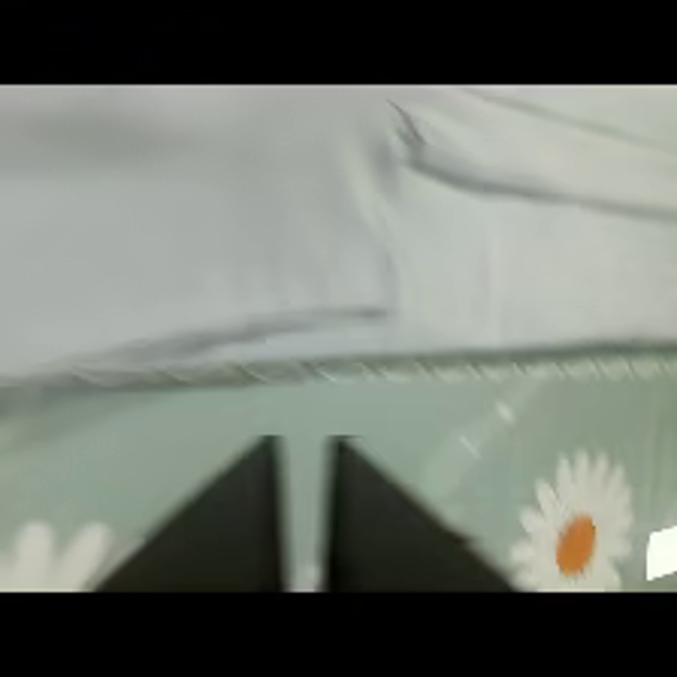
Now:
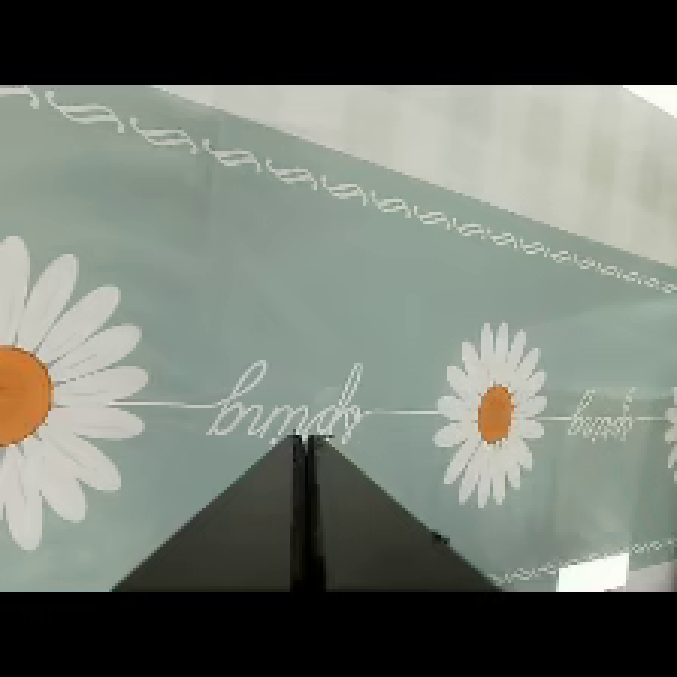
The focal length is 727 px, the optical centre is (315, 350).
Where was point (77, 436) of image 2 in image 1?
out of view
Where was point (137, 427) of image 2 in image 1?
out of view
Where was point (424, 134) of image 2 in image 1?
[485, 284]
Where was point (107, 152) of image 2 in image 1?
[140, 407]
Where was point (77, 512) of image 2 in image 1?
out of view
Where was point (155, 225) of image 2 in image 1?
[197, 467]
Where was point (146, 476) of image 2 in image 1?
out of view
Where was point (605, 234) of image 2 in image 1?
out of view
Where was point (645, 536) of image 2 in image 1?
out of view
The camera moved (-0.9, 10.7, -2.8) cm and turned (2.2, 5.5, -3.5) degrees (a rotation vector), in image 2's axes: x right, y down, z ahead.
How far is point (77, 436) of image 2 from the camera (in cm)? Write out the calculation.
Match in image 1: out of view, so can't triangulate
Depth ≈ 29.3 cm
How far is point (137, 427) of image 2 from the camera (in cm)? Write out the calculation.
Match in image 1: out of view, so can't triangulate
Depth ≈ 30.9 cm
